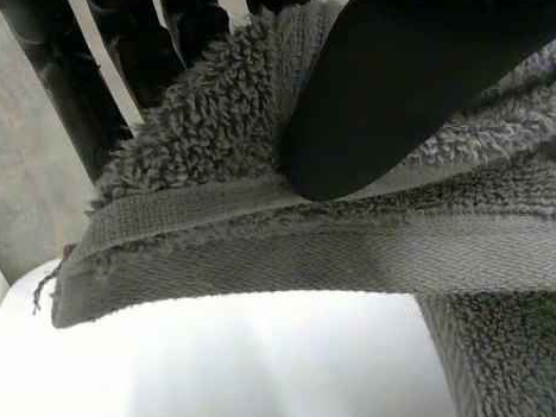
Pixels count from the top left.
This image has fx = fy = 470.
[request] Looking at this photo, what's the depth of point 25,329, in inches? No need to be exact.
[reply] That's 19 inches.
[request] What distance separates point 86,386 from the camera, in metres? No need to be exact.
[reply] Approximately 0.38 metres.
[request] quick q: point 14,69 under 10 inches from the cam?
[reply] No.
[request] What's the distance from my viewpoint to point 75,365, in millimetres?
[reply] Somewhere near 405 millimetres.
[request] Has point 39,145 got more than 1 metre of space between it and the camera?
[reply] No.
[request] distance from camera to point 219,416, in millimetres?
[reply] Around 317 millimetres.
